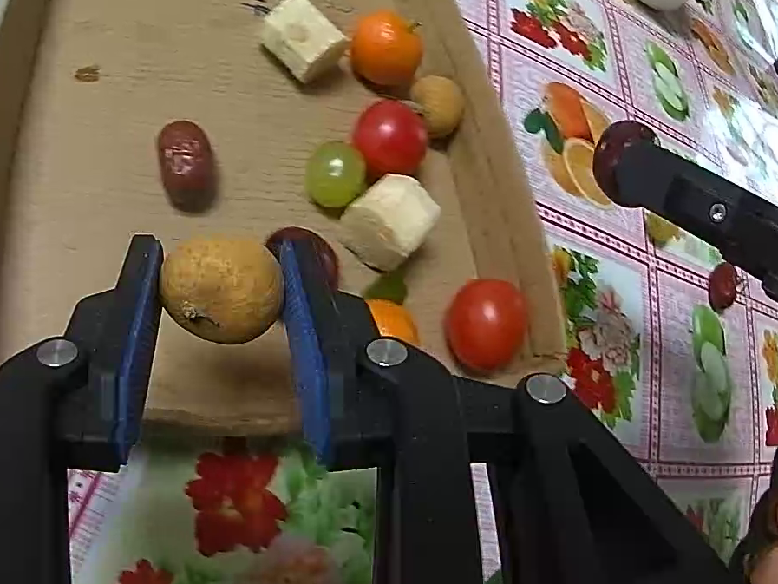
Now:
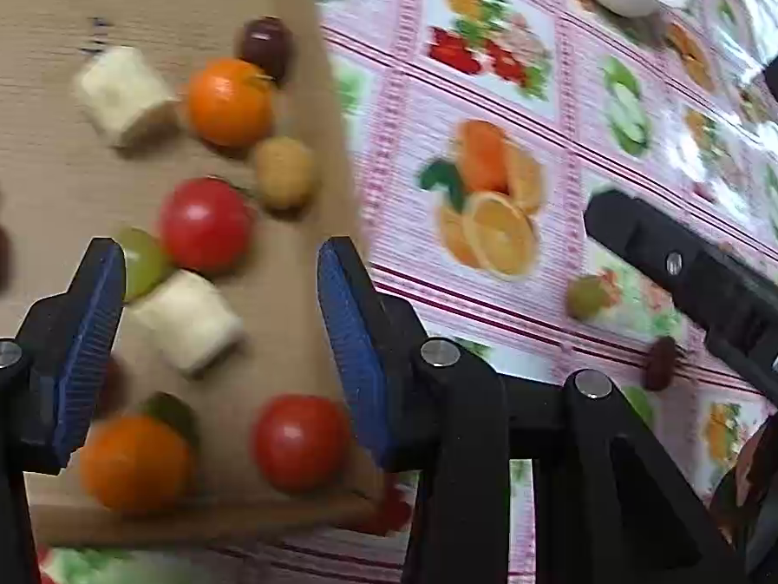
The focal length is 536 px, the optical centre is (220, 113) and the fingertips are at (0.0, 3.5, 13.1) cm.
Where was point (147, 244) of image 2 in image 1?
[350, 154]
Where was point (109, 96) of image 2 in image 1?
[299, 32]
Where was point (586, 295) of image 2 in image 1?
[658, 226]
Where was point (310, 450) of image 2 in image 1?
[504, 326]
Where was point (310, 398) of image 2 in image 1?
[500, 283]
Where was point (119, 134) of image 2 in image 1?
[306, 66]
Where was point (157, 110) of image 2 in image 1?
[338, 47]
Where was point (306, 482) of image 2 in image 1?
[498, 355]
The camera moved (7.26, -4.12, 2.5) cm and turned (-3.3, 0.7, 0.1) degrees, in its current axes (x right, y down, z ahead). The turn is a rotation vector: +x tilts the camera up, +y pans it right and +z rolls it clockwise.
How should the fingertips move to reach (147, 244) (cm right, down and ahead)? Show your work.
Match in image 1: (350, 154)
Lens distortion: small
Corrected for the turn = (350, 154) rotated by (3.3, -0.7, -0.1) degrees = (343, 123)
Shift in x = 343 - 147 = 196 px
Pixels from centre = 343 - 220 = 123 px
Depth = (focal length * move right - pixels from centre * move ahead) / shift = (536 * 7.26 - 123 * 2.5) / 196 = (3891.36 - 307.5) / 196 = 3583.86 / 196 = 18.3 cm
Right of the camera ≈ -2.6 cm
Down from the camera ≈ 4.6 cm
Offset = (right, down, depth) - fingertips = (-2.6, 4.6, 18.3) - (0.0, 3.5, 13.1) = (-2.6, 1.1, 5.2) cm
Would the fingertips close on that exact spot? no
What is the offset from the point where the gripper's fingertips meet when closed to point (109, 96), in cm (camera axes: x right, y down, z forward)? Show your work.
Match in image 1: (299, 32)
Lens distortion: small
Corrected for the turn = (299, 32) rotated by (3.3, -0.7, -0.1) degrees = (293, 0)
Shift in x = 293 - 109 = 184 px
Pixels from centre = 293 - 220 = 73 px
Depth = (focal length * move right - pixels from centre * move ahead) / shift = (536 * 7.26 - 73 * 2.5) / 184 = (3891.36 - 182.5) / 184 = 3708.86 / 184 = 20.2 cm
Right of the camera = (x - centre x) * depth / focal length = (109 - 220) * 20.2 / 536 = -4.2 cm
Down from the camera = (y - centre y) * depth / focal length = (96 - 113) * 20.2 / 536 = -0.6 cm
Offset = (right, down, depth) - fingertips = (-4.2, -0.6, 20.2) - (0.0, 3.5, 13.1) = (-4.2, -4.1, 7.1) cm
Would the fingertips close on that exact spot? no
